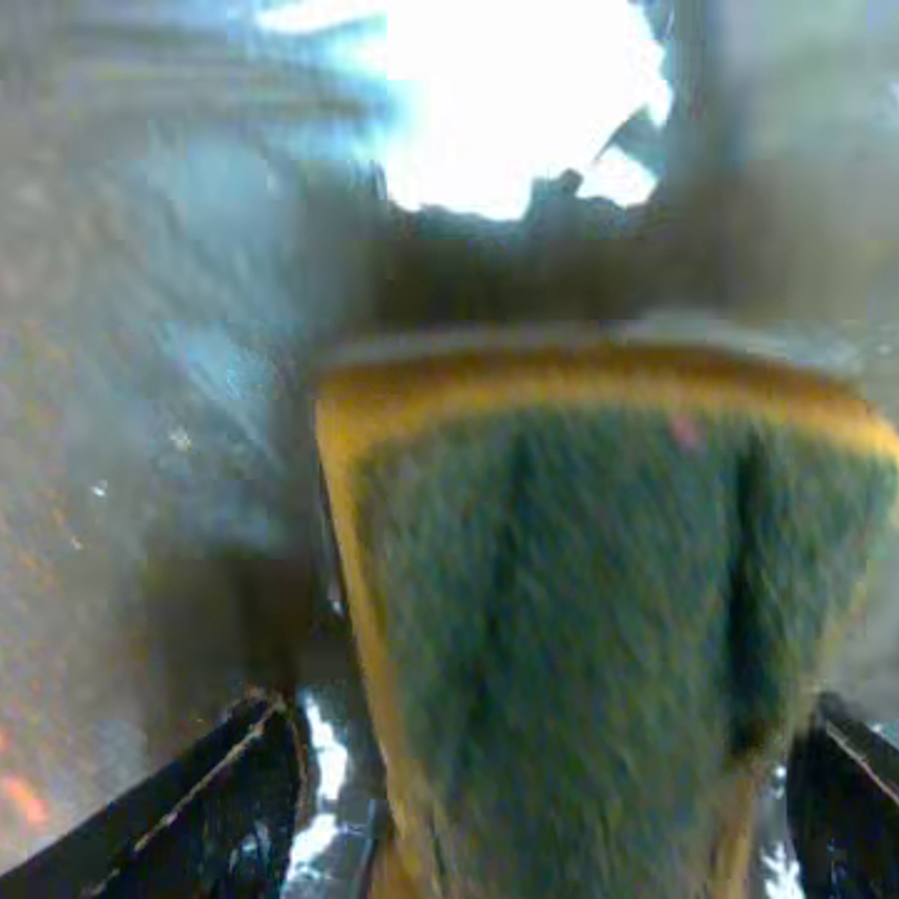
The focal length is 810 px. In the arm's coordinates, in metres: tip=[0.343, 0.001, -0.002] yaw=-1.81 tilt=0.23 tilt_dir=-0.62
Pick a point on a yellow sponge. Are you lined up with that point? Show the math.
Yellow sponge: pixel (608, 600)
Where the gripper would land: (538, 743)
Offset right in the picture ≈ 0.005 m
Offset up in the picture ≈ 0.025 m
Picture right, in the arm's axes = (cos(yaw), sin(yaw)) = (cos(-1.81), sin(-1.81)) = (-0.237, -0.972)
Picture up, in the arm's axes = (-sin(yaw), cos(yaw)) = (0.972, -0.237)
Move = offset right × picture right + offset up × picture up = 0.005 × (-0.237, -0.972) + 0.025 × (0.972, -0.237) = (0.023, -0.011) m
Goal = tip + move = (0.343, 0.001) + (0.023, -0.011) = (0.366, -0.010) m
Distance to move = √(0.023² + (-0.011)²) = 0.025 m
Lined up (within 0.02 m)? 0.025 ≥ 0.02, so no
